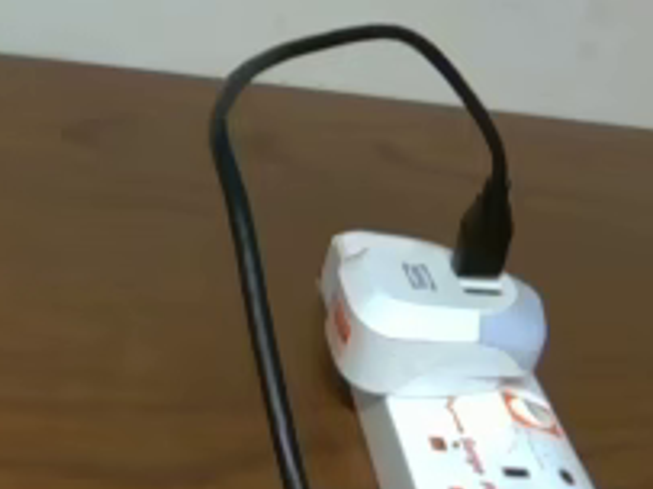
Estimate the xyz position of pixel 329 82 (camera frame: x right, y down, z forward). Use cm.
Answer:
(0.0, -9.7, 63.1)

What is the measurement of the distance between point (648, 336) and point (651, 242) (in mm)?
89

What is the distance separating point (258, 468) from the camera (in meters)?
0.343

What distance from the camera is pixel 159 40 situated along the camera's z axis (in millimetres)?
595

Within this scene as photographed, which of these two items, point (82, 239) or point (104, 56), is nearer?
point (82, 239)

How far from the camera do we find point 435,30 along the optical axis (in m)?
0.624

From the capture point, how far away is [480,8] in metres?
0.621

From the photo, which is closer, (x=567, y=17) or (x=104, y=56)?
(x=104, y=56)

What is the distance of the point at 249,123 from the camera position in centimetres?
56.6

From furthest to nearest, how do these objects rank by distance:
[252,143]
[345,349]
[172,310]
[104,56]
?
[104,56]
[252,143]
[172,310]
[345,349]

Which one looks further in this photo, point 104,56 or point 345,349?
point 104,56

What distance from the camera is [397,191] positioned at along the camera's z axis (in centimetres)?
53.0

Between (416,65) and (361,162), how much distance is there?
0.111m

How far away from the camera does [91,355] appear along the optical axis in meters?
0.372

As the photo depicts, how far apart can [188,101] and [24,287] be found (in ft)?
0.677

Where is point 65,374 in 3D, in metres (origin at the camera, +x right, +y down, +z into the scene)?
(-0.092, 0.046, 0.361)

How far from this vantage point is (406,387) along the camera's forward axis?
36.2 centimetres

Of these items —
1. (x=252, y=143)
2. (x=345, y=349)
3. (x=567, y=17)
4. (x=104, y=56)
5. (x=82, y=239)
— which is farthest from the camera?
(x=567, y=17)

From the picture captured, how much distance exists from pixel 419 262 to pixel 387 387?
0.147 feet

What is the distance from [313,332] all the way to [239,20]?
0.816 feet

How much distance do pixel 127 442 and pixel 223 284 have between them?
0.105 metres

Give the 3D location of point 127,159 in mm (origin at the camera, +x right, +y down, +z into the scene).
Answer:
(-98, -42, 503)

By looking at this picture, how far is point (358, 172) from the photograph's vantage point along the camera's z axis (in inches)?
21.28
